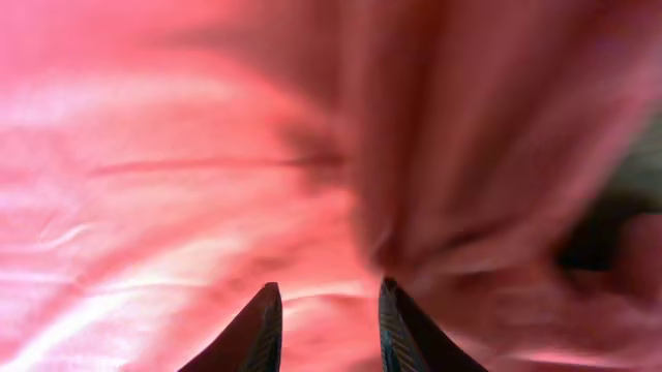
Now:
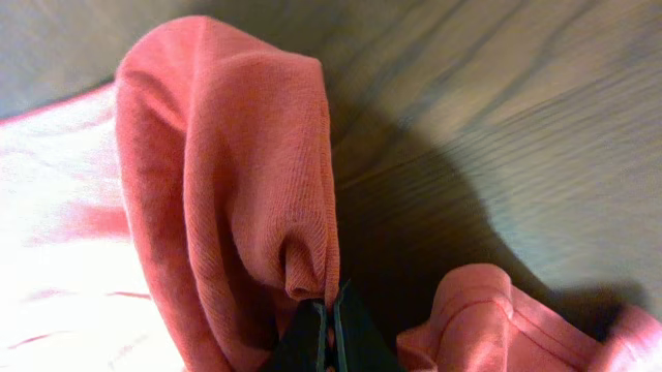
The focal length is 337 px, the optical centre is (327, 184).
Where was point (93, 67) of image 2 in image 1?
out of view
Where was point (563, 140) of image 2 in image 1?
out of view
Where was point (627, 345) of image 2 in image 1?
out of view
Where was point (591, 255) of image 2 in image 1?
out of view
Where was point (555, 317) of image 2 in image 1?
out of view
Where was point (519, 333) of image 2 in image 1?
out of view
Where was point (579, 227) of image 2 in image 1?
out of view
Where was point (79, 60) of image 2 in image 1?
out of view
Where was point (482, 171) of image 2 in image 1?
out of view
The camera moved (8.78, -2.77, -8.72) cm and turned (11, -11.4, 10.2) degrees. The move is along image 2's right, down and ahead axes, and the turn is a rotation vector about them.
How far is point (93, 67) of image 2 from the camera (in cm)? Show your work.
Same point in image 1: out of view, so can't triangulate
Depth by eye ≈ 19.0 cm
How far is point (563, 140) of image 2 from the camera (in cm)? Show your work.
Same point in image 1: out of view, so can't triangulate
Depth by eye ≈ 15.0 cm
